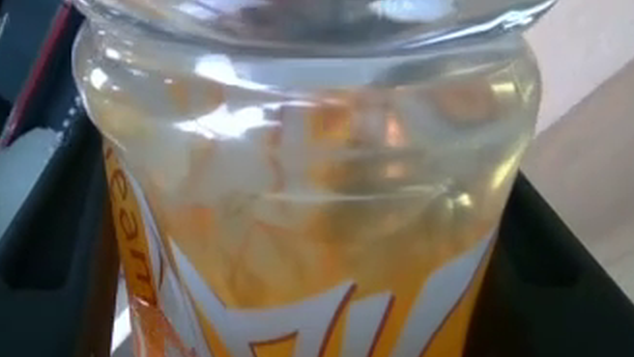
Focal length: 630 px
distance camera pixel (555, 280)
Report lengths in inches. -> Maybe 3.5 inches.
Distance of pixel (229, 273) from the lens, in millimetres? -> The camera is 82 millimetres from pixel (229, 273).
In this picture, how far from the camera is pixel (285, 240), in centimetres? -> The depth is 8.0 centimetres.
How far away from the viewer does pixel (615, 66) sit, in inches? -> Depth: 18.4 inches.
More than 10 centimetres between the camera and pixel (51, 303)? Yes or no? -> No.
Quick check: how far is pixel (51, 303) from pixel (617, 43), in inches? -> approx 18.2 inches
